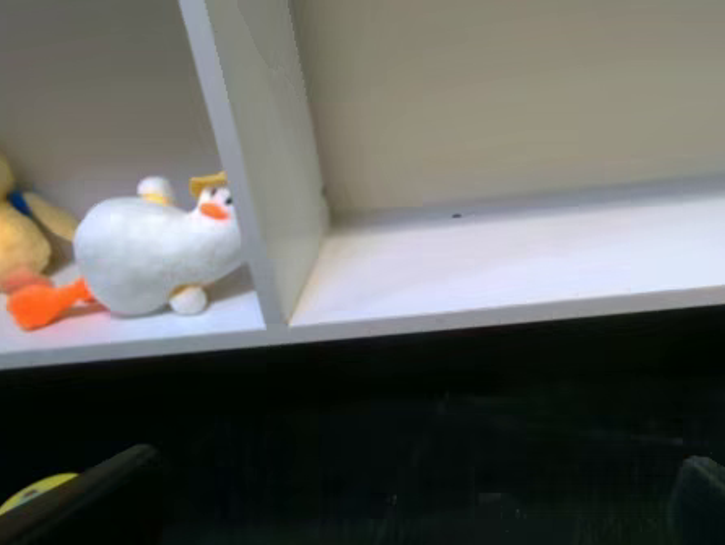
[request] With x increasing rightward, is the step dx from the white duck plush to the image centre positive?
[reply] yes
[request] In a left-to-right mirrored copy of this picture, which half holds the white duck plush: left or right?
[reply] right
